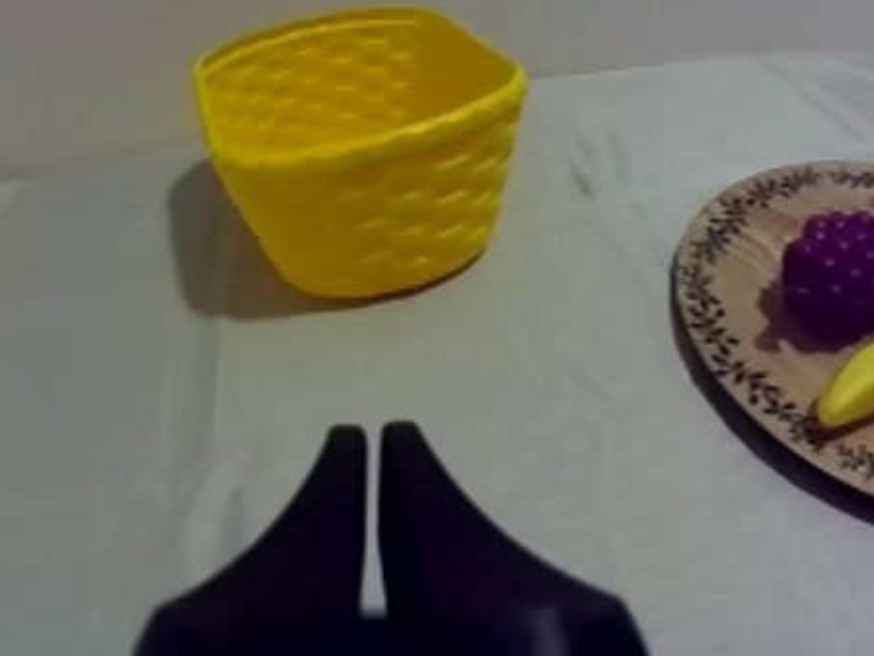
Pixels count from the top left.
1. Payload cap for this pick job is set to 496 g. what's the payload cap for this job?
496 g
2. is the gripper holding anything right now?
No, there's nothing between the fingers.
3. what is distance of the grapes at (847, 269) to the camera
In millimetres, please.
339 millimetres
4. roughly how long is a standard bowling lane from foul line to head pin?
About 18 m (60 ft)
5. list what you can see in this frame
A yellow basket, a patterned round plate with a purple bumpy toy fruit and a yellow item on it, a white cloth, and the dark gripper fingers.
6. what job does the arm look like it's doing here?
It looks like a pick-and-place job moving toy fruit between a plate and a basket.
7. From where this photo was taken, how far away is the basket at (380, 207)? In millimetres, please.
408 millimetres
8. is the basket at (380, 207) over 100 millimetres wide
(yes/no)
yes
